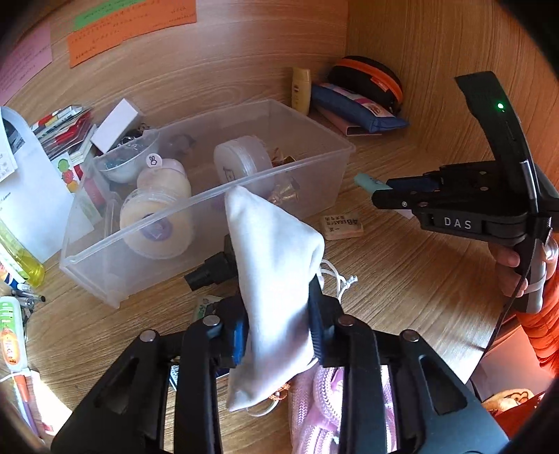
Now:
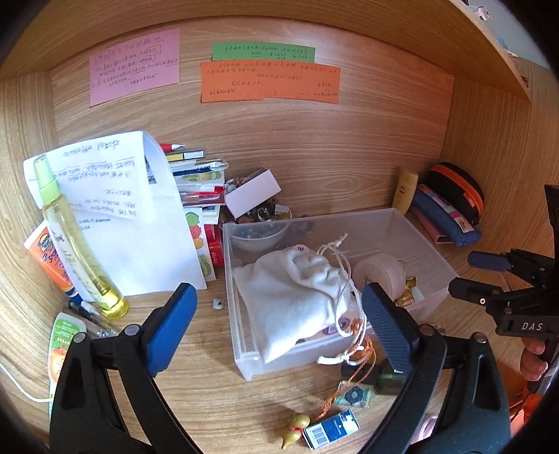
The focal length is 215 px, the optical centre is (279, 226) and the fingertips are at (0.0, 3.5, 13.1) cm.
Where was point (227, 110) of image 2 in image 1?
[92, 65]
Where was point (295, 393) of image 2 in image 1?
[159, 316]
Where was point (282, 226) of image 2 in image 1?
[146, 146]
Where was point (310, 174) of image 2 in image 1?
[183, 94]
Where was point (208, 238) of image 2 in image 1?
[81, 179]
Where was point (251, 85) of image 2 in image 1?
[109, 36]
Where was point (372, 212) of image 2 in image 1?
[241, 105]
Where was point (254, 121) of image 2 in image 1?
[117, 65]
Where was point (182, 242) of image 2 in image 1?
[57, 190]
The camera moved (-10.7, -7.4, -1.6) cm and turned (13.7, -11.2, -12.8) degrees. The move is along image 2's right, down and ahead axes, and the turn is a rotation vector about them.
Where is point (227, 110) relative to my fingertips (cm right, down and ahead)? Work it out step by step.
Same point in image 1: (92, 65)
Lens distortion: too large to triangulate
Depth ≈ 26.5 cm
Right of the camera ≈ -7.3 cm
Down from the camera ≈ -16.3 cm
From the fingertips = (right, down, depth) − fingertips = (-7.3, -16.3, 26.5) − (0.0, 3.5, 13.1) = (-7.3, -19.8, 13.4) cm
Is that point where the fingertips would close? no
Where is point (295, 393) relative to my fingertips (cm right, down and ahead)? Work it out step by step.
Same point in image 1: (159, 316)
Lens distortion: too large to triangulate
Depth ≈ 16.3 cm
Right of the camera ≈ 1.6 cm
Down from the camera ≈ 16.3 cm
From the fingertips = (right, down, depth) − fingertips = (1.6, 16.3, 16.3) − (0.0, 3.5, 13.1) = (1.6, 12.8, 3.2) cm
Is that point where the fingertips would close? no
